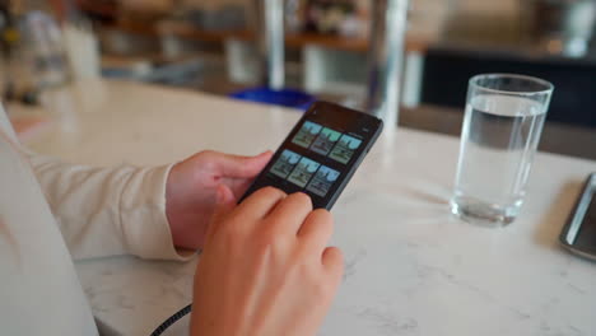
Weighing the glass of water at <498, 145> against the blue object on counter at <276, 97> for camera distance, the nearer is the glass of water.
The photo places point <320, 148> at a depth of 47cm.
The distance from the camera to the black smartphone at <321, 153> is 46cm.
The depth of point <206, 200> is 49cm.
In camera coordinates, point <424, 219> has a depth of 52cm.
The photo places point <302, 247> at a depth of 37cm.
